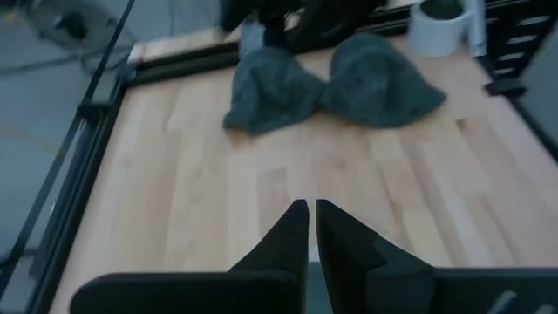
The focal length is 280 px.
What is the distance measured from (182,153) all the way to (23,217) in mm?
1739

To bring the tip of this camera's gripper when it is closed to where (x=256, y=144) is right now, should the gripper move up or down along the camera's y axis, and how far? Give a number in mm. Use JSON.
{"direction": "up", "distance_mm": 47}

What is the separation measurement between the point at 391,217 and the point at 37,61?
11.547 ft

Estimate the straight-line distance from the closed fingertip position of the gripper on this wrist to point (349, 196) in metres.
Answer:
0.316

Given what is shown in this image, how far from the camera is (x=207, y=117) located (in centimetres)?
55.6

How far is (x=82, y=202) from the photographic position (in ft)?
1.579

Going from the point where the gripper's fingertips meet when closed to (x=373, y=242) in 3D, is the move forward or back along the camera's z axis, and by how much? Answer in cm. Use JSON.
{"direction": "back", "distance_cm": 4.1}

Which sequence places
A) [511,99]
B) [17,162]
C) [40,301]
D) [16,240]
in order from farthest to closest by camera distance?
[17,162], [16,240], [511,99], [40,301]

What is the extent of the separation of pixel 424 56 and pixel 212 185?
0.472 metres

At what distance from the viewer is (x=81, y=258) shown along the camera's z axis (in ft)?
1.396

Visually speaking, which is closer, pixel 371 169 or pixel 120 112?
pixel 371 169

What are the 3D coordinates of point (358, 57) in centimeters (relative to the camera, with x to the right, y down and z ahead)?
(13.5, -17.9, 48.9)

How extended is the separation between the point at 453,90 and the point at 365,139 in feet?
0.619

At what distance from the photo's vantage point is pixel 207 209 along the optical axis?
43.9cm

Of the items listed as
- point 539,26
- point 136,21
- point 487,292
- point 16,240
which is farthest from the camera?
point 136,21

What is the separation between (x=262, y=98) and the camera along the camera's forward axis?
19.74 inches

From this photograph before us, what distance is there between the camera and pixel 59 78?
7.972 feet

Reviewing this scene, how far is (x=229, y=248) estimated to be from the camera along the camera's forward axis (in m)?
0.398

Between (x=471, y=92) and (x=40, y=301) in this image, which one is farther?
(x=471, y=92)

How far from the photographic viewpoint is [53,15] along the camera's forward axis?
208.3 centimetres

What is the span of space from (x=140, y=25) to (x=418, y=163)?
10.338 ft

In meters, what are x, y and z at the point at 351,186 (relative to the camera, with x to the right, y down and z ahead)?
(0.105, 0.039, 0.420)

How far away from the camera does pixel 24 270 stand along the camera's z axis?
1.346 ft

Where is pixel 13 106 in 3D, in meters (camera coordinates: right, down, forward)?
(-2.197, -0.437, 2.294)

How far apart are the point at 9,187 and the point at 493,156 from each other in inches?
96.83

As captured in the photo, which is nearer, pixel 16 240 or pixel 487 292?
pixel 487 292

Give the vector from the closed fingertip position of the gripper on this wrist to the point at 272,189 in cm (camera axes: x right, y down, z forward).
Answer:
(-2.4, 2.7, 32.9)
